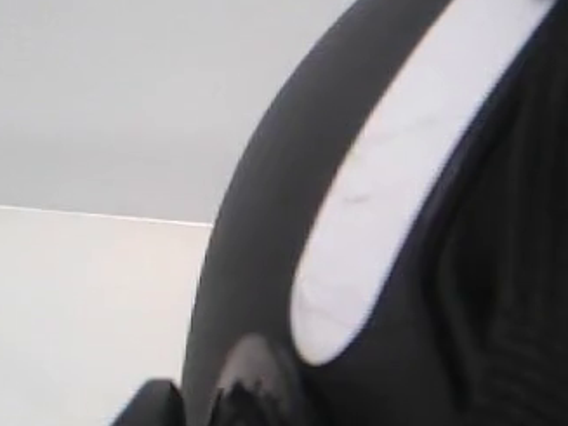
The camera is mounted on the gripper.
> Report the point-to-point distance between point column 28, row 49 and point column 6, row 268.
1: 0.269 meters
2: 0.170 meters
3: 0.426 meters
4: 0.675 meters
2
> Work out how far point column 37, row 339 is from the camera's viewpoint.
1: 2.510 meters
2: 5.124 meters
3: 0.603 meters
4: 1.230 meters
3
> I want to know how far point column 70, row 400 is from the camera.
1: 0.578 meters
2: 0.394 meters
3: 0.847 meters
1
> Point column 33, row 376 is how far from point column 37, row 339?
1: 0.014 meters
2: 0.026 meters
2
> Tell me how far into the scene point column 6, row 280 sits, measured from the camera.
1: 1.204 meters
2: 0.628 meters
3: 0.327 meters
2
